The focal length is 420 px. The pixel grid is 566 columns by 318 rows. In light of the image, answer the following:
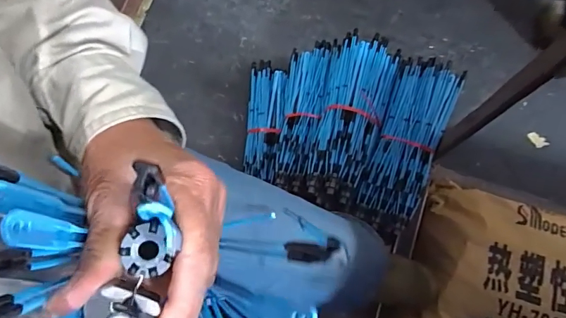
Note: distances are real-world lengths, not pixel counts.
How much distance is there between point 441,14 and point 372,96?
1.624ft

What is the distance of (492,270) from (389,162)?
27.3 centimetres

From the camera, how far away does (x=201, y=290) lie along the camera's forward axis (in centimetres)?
17.6

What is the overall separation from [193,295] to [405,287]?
691mm

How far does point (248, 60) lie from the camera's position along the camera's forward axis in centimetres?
107.9

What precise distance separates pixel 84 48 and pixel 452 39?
1.04m

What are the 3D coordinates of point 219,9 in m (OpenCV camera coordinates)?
(-0.168, -0.398, 1.105)

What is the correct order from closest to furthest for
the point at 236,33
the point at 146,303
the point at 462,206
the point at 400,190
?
the point at 146,303
the point at 400,190
the point at 462,206
the point at 236,33

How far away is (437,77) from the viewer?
74.6 centimetres

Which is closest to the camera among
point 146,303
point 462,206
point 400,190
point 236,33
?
point 146,303

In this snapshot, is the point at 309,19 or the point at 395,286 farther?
the point at 309,19

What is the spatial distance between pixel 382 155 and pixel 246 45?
0.51 m

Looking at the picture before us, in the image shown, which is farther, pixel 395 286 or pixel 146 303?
pixel 395 286

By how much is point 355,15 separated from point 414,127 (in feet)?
1.59

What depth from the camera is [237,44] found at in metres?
1.08

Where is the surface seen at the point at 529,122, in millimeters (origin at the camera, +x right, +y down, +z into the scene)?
(610, -90, 1028)

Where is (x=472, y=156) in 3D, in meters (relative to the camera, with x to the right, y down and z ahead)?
(0.465, -0.006, 1.024)

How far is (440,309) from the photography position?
758mm

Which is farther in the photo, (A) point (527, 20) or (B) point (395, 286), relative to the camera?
(A) point (527, 20)

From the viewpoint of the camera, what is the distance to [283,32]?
43.41 inches

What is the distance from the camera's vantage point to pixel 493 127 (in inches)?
42.24

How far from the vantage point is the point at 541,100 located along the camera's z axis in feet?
3.40

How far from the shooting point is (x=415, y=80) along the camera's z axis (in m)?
0.76
